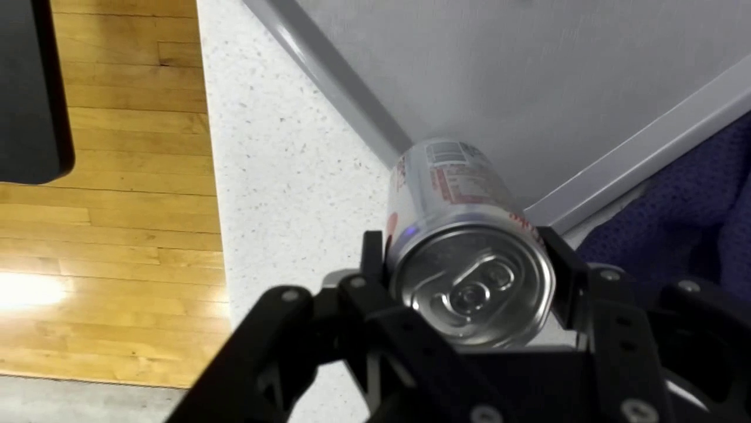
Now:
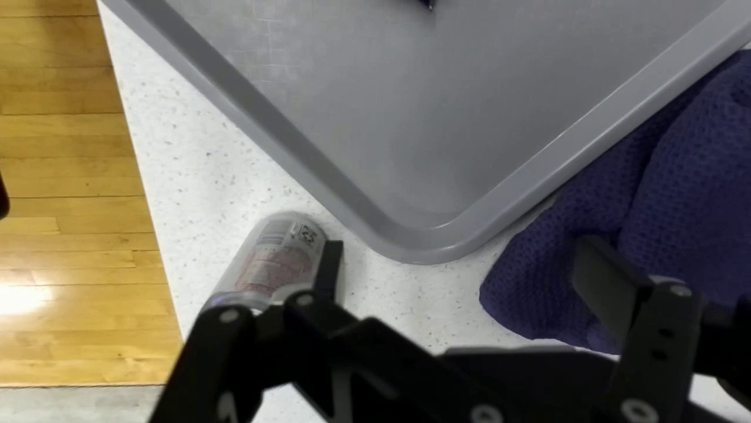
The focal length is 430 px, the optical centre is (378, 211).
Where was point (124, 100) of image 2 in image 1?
[204, 58]
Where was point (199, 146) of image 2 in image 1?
[273, 110]
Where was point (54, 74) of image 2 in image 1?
[103, 69]
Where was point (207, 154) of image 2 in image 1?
[281, 119]
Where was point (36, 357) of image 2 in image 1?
[51, 348]
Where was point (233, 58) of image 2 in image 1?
[321, 19]
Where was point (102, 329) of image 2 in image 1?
[120, 325]
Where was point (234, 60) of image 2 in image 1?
[321, 22]
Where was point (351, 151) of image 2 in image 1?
[429, 126]
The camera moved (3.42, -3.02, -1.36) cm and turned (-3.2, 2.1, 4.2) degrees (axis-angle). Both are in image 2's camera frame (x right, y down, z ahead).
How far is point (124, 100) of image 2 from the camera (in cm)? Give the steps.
Match in image 1: (204, 58)
Lens distortion: small
Without the rotation = (204, 58) rotated by (3.2, -2.1, -4.2) degrees = (169, 42)
Parallax in y = 42 - 100 = -58 px
Pixels from centre = 42 - 211 = -169 px
Depth = (focal length × move down - pixels from centre × move ahead) / parallax = (430 × (-3.02) - (-169) × (-1.36)) / (-58) = (-1298.6 - 229.84) / (-58) = -1528.44 / (-58) = 26.4 cm
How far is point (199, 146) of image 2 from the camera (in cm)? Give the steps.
Match in image 1: (273, 110)
Lens distortion: small
Without the rotation = (273, 110) rotated by (3.2, -2.1, -4.2) degrees = (246, 92)
Parallax in y = 92 - 146 = -54 px
Pixels from centre = 92 - 211 = -119 px
Depth = (focal length × move down - pixels from centre × move ahead) / parallax = (430 × (-3.02) - (-119) × (-1.36)) / (-54) = (-1298.6 - 161.84) / (-54) = -1460.44 / (-54) = 27.0 cm
